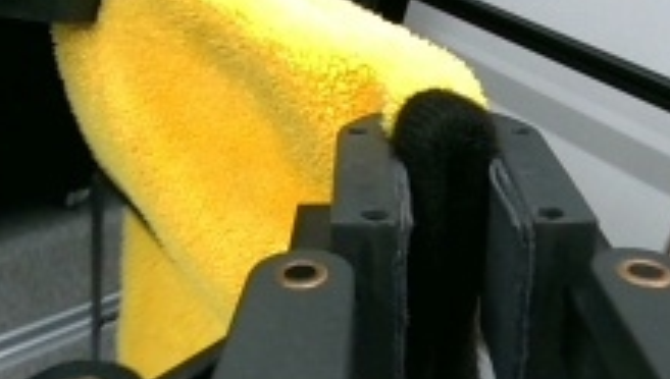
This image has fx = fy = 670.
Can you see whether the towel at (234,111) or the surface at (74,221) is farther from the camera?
the surface at (74,221)

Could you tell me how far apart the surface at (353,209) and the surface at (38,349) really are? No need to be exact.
57 inches

